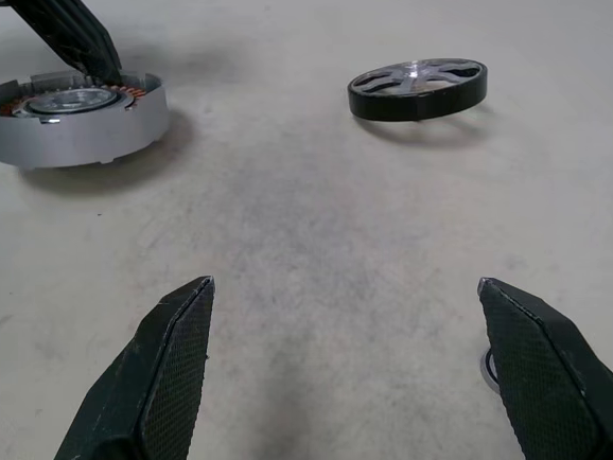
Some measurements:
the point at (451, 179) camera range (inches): 8.4
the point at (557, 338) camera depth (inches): 3.0
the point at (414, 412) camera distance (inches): 5.1
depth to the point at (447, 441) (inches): 4.8
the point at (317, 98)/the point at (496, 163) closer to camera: point at (496, 163)
